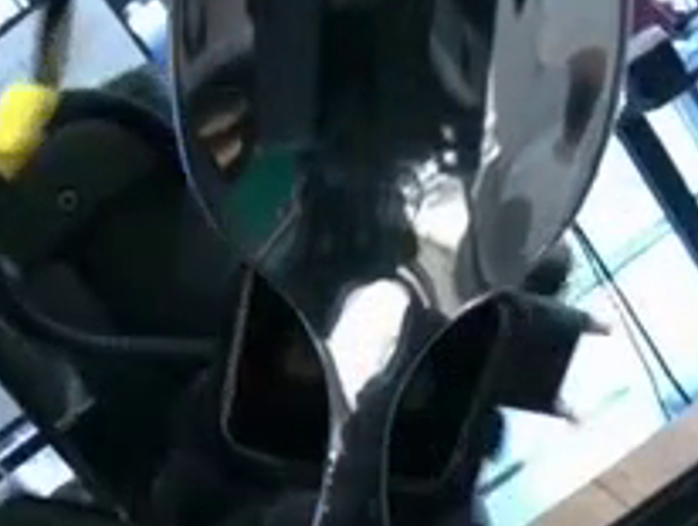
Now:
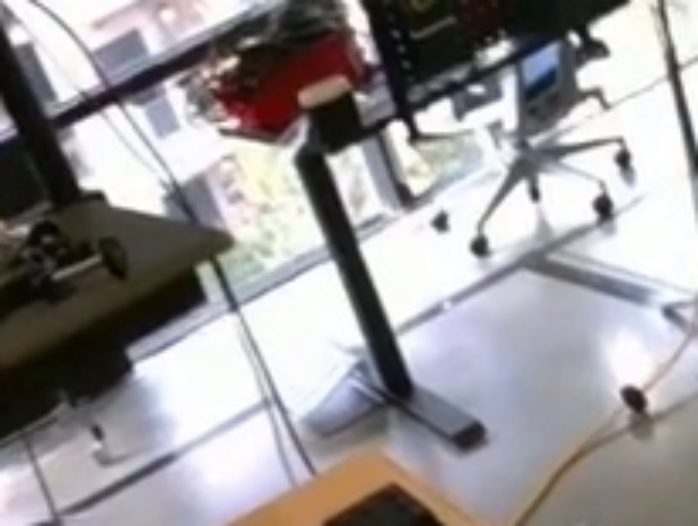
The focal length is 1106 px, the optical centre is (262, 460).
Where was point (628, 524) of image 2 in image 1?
out of view
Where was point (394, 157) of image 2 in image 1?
out of view
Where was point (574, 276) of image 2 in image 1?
out of view
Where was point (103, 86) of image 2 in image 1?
hidden
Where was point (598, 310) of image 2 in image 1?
out of view
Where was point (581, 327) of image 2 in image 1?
out of view
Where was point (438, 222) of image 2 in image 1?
out of view
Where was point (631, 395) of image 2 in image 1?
out of view
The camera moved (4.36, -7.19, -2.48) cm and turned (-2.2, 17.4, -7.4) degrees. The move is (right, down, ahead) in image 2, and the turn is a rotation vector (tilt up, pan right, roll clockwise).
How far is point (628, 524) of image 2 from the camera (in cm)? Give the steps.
In image 1: out of view, so can't triangulate
Depth by eye ≈ 207.5 cm
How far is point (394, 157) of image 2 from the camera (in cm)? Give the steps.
In image 1: out of view, so can't triangulate
Depth by eye ≈ 356.9 cm
